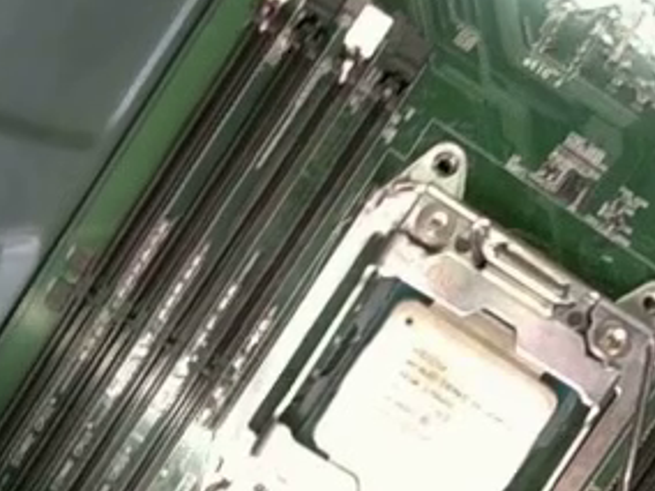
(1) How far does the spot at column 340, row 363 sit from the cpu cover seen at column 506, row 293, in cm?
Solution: They're about 4 centimeters apart.
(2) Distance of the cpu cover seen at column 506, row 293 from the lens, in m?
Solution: I'd say 0.20 meters.
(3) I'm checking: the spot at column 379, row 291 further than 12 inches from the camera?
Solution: no
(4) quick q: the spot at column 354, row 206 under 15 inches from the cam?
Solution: yes
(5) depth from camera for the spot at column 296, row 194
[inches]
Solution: It's about 8 inches away.
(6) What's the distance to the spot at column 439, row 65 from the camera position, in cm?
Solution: It's 20 centimeters away.
